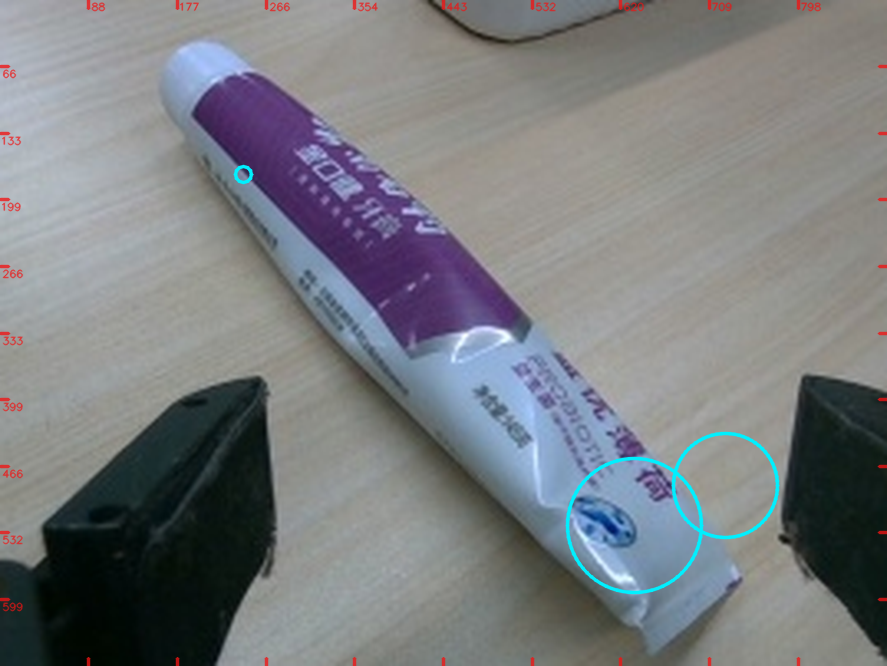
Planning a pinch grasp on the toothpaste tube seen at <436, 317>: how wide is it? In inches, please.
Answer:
1.3
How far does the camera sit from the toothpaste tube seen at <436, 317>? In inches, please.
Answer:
6.0
